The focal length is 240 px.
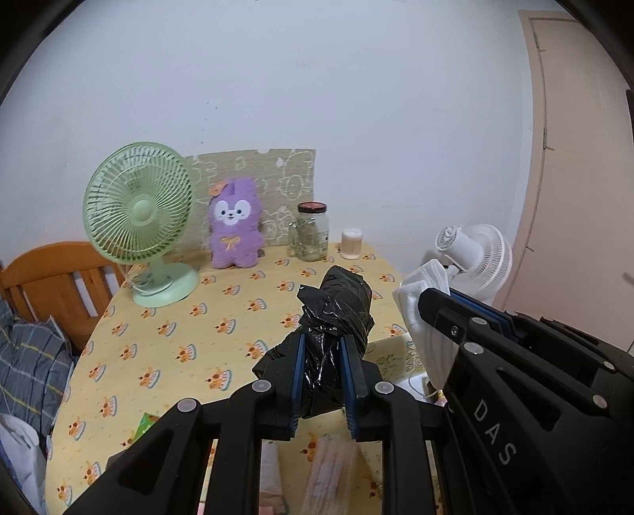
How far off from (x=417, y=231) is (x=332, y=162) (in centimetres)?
39.2

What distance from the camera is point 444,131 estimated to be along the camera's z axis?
2.105ft

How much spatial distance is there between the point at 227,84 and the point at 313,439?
73.6 centimetres

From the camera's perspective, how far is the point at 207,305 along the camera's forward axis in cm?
44.2

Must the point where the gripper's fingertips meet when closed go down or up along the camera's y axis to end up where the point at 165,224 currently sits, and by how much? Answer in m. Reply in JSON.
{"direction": "up", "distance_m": 0.127}

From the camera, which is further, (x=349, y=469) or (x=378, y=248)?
(x=378, y=248)

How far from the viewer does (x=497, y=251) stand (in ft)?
2.032

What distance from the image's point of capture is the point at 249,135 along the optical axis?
52.8 centimetres

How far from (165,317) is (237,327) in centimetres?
15.7

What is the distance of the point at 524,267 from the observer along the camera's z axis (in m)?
0.888

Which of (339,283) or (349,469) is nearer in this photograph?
(339,283)

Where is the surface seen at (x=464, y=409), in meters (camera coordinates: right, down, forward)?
(0.042, 0.038, 0.054)

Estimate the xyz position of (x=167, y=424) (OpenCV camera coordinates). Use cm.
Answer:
(-4.5, 4.3, 5.2)

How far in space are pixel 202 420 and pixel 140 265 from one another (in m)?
0.696

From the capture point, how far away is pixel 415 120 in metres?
0.606

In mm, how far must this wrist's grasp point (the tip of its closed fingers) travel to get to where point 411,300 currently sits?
57

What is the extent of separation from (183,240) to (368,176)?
0.565 meters

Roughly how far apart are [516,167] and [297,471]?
1.331 meters

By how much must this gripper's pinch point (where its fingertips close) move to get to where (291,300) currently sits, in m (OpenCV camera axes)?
(-0.054, 0.011, 0.341)

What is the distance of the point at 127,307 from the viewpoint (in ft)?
1.330

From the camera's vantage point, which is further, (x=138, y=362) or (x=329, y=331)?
(x=138, y=362)

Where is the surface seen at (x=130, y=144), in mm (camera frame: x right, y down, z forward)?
(-292, -205, 250)

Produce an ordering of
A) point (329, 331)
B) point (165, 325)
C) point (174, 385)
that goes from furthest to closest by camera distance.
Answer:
point (165, 325) → point (174, 385) → point (329, 331)

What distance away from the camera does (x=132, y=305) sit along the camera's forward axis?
0.413m

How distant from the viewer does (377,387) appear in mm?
73

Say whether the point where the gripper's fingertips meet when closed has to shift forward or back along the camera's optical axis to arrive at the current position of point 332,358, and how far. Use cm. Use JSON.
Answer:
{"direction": "back", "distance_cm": 1.9}

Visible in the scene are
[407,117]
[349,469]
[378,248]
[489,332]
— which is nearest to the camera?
[489,332]
